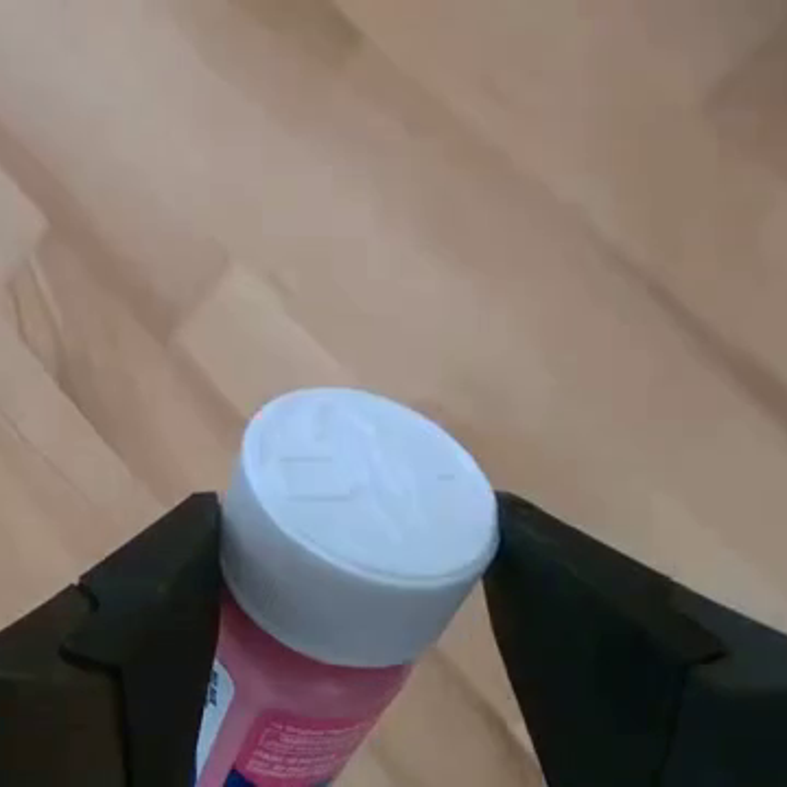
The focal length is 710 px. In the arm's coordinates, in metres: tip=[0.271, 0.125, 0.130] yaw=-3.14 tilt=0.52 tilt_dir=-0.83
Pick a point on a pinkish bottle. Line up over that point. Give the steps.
Pinkish bottle: at (353, 549)
Spot straight below the gripper: (359, 518)
Offset right in the image ≈ 0.005 m
Offset up in the image ≈ -0.001 m
Image right, in the arm's axes = (cos(yaw), sin(yaw)) = (cos(-3.14), sin(-3.14)) = (-1.000, -0.002)
Image up, in the arm's axes = (-sin(yaw), cos(yaw)) = (0.002, -1.000)
Move = offset right * image right + offset up * image up = 0.005 * (-1.000, -0.002) + (-0.001) * (0.002, -1.000) = (-0.005, 0.001) m
Goal = tip + move = (0.271, 0.125) + (-0.005, 0.001) = (0.266, 0.126) m
Length of the move = sqrt((-0.005)^2 + 0.001^2) = 0.005 m
Lined up before moving (within 0.02 m)? 0.005 < 0.02, so yes
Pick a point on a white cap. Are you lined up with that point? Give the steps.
White cap: at (363, 503)
Spot straight below the gripper: (359, 518)
Offset right in the image ≈ 0.005 m
Offset up in the image ≈ 0.004 m
Image right, in the arm's axes = (cos(yaw), sin(yaw)) = (cos(-3.14), sin(-3.14)) = (-1.000, -0.002)
Image up, in the arm's axes = (-sin(yaw), cos(yaw)) = (0.002, -1.000)
Move = offset right * image right + offset up * image up = 0.005 * (-1.000, -0.002) + 0.004 * (0.002, -1.000) = (-0.005, -0.004) m
Goal = tip + move = (0.271, 0.125) + (-0.005, -0.004) = (0.266, 0.121) m
Length of the move = sqrt((-0.005)^2 + (-0.004)^2) = 0.006 m
Lined up (within 0.02 m)? 0.006 < 0.02, so yes
